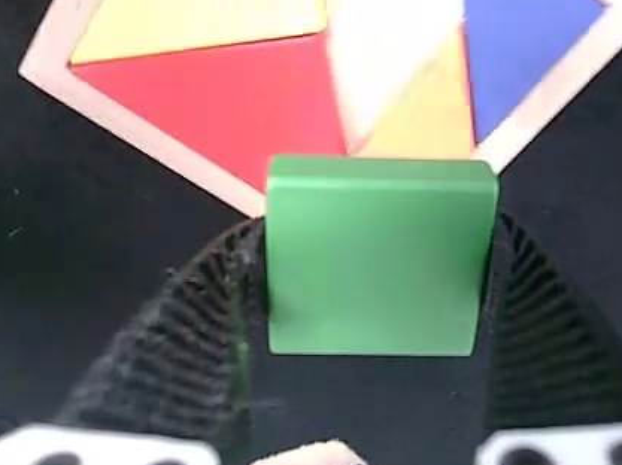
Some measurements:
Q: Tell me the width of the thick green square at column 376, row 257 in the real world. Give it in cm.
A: 3.9 centimeters
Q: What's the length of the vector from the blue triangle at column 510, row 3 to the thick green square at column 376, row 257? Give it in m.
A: 0.081 meters
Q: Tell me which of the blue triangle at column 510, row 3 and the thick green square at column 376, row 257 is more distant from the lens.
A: the blue triangle
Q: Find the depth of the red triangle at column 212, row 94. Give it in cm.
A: 18.4 centimeters
